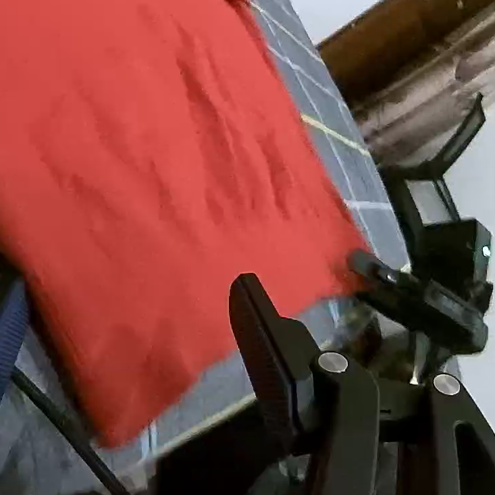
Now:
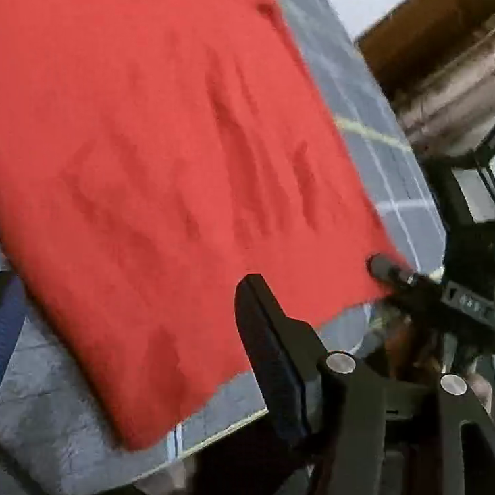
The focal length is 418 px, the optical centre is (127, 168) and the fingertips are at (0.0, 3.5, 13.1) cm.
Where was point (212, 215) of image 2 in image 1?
[185, 193]
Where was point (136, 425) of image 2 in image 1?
[111, 418]
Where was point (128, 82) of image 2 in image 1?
[101, 51]
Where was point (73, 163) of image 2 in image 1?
[41, 124]
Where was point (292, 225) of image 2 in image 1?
[265, 211]
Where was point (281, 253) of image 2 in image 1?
[256, 239]
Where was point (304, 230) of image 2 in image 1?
[277, 218]
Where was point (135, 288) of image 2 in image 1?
[105, 261]
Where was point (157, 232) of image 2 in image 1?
[128, 202]
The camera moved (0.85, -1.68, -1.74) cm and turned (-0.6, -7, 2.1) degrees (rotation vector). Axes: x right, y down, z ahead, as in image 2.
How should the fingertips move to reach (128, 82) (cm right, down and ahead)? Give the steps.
In image 1: (101, 51)
Lens distortion: too large to triangulate
Depth by eye ≈ 23.3 cm
Right of the camera = (x - centre x) * depth / focal length = (128 - 127) * 23.3 / 418 = 0.1 cm
Down from the camera = (y - centre y) * depth / focal length = (82 - 168) * 23.3 / 418 = -4.8 cm
Offset = (right, down, depth) - fingertips = (0.1, -4.8, 23.3) - (0.0, 3.5, 13.1) = (0.1, -8.3, 10.2) cm
Between the fingers? no
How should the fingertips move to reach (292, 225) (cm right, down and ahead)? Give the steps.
In image 1: (265, 211)
Lens distortion: too large to triangulate
Depth by eye ≈ 25.8 cm
Right of the camera ≈ 10.9 cm
Down from the camera ≈ 3.7 cm
Offset = (right, down, depth) - fingertips = (10.9, 3.7, 25.8) - (0.0, 3.5, 13.1) = (10.9, 0.2, 12.7) cm
Between the fingers? no
